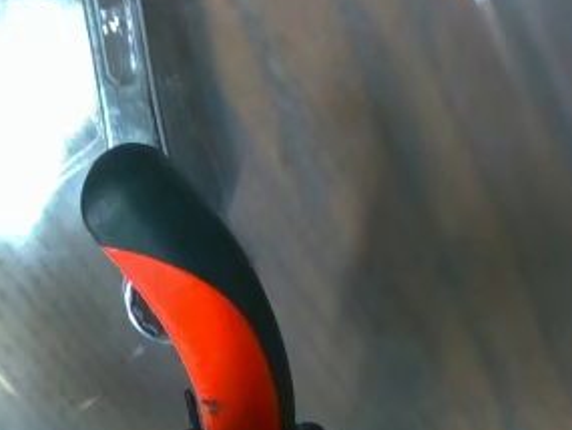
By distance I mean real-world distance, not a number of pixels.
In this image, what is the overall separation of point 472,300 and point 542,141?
0.035 metres

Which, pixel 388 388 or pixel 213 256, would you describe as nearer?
pixel 213 256

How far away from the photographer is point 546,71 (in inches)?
5.11

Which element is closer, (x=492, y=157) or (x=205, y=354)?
(x=205, y=354)

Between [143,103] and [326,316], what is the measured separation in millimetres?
57

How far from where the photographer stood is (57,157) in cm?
12.6

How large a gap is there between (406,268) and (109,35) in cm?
7.4

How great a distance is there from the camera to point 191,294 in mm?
72

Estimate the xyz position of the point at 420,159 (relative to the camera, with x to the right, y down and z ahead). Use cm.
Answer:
(2.6, -1.1, 13.2)

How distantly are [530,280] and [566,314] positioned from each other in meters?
0.012

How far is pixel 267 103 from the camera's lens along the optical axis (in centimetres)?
12.7

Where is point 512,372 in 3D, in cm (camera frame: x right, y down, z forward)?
(4.9, 3.4, 14.3)

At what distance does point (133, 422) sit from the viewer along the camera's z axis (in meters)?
0.140

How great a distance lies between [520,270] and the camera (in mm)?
138

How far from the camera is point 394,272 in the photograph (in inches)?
5.37

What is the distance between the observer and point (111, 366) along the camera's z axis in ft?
0.448

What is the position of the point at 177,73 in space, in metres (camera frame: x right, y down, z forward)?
(-0.021, -0.027, 0.125)

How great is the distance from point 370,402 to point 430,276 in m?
0.031

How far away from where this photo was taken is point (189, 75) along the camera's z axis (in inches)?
4.92

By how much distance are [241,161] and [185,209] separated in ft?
0.189

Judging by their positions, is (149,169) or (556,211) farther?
(556,211)
